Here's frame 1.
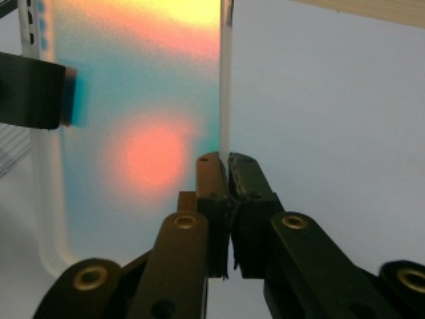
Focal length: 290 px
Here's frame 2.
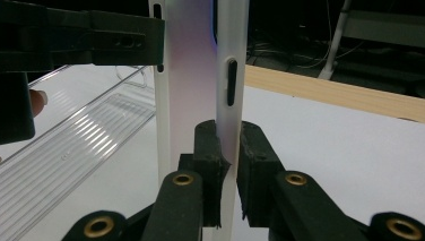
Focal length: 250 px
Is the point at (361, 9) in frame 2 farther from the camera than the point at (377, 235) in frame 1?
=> yes
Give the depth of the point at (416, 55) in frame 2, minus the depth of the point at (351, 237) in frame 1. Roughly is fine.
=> 150 cm
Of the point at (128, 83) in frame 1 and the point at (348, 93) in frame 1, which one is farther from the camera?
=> the point at (348, 93) in frame 1
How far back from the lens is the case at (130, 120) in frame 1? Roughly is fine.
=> around 13 cm
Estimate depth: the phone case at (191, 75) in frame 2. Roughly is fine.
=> around 12 cm
